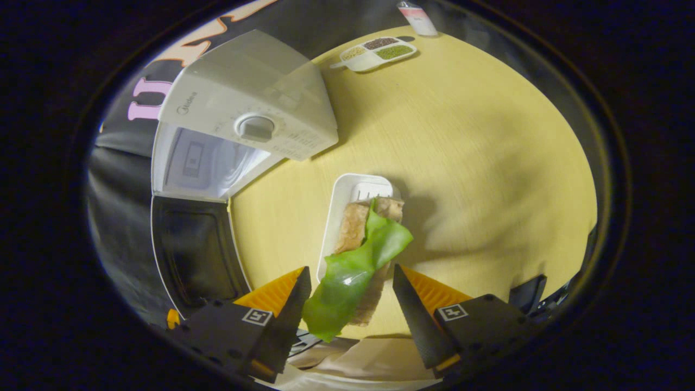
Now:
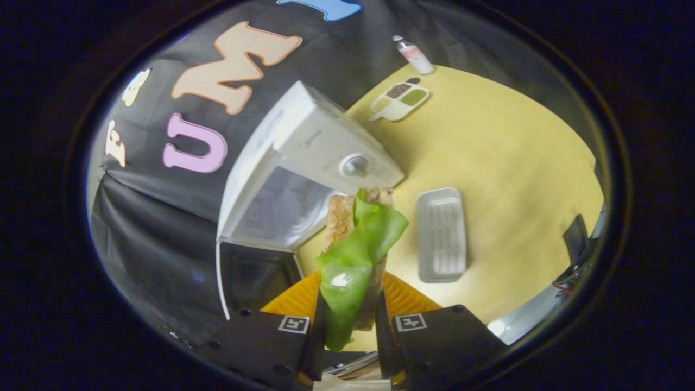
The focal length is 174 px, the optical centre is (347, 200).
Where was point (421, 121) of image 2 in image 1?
[391, 78]
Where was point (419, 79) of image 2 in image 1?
[413, 38]
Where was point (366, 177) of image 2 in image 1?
[276, 139]
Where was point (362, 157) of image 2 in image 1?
[262, 117]
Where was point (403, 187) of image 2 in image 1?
[335, 154]
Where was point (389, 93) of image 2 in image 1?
[367, 44]
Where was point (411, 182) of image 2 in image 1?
[347, 149]
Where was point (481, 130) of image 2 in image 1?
[467, 109]
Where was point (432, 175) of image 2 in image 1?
[373, 147]
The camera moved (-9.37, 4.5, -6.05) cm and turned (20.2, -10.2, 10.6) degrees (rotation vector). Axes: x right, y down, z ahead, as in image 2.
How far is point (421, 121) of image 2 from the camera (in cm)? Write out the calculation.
Match in image 1: (391, 78)
Lens distortion: too large to triangulate
Depth by eye ≈ 35.3 cm
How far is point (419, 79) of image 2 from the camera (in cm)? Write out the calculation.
Match in image 1: (413, 38)
Lens distortion: too large to triangulate
Depth by eye ≈ 38.1 cm
